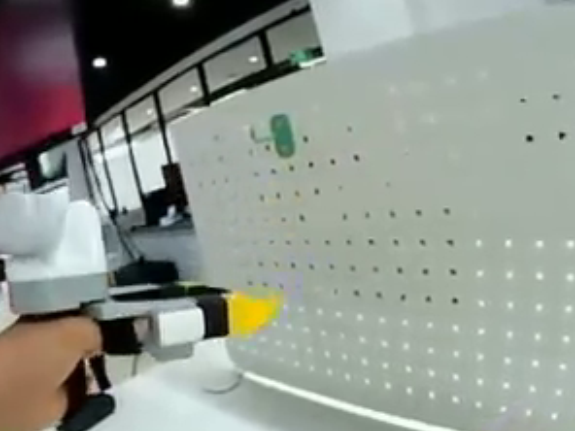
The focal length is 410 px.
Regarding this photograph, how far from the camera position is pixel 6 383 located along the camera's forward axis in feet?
0.570

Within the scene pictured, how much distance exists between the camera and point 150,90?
521.5 centimetres

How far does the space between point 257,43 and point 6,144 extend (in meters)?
3.825

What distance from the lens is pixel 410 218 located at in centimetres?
33.8

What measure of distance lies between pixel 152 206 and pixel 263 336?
261.8 centimetres

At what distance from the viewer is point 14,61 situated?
0.601 meters

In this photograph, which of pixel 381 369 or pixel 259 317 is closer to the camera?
pixel 259 317

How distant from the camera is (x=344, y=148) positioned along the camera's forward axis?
0.365 m

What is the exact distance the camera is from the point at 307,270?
0.431 meters

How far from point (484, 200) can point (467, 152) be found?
1.54 inches

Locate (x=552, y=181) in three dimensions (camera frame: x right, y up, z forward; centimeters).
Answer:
(19.1, 2.9, 25.1)

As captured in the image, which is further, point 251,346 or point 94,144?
point 94,144

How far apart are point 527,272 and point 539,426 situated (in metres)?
0.149

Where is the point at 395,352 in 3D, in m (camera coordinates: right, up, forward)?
(0.108, -0.132, 0.380)

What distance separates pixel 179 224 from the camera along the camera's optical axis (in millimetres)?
2730

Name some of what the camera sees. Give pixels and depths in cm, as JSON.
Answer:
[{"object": "pegboard", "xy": [552, 261], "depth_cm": 26.2}]

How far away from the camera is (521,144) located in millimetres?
261

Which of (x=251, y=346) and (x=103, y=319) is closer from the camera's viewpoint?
(x=103, y=319)
